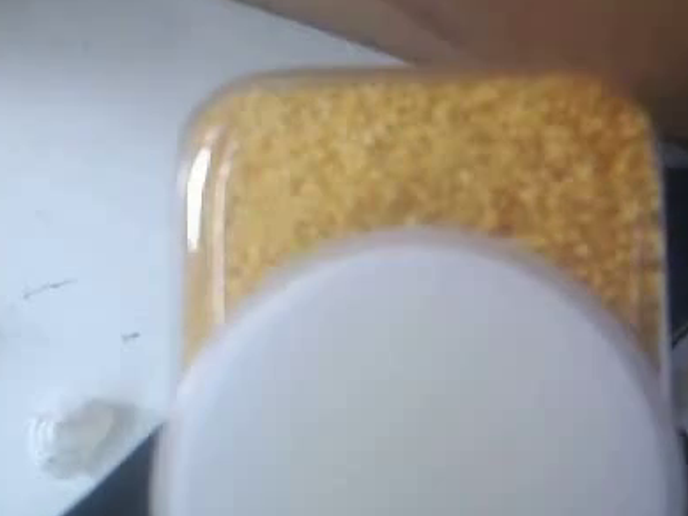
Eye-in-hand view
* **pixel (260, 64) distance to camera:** 250 mm
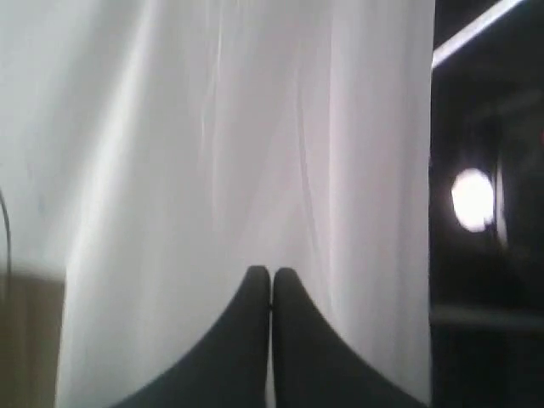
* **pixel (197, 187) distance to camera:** 631 mm
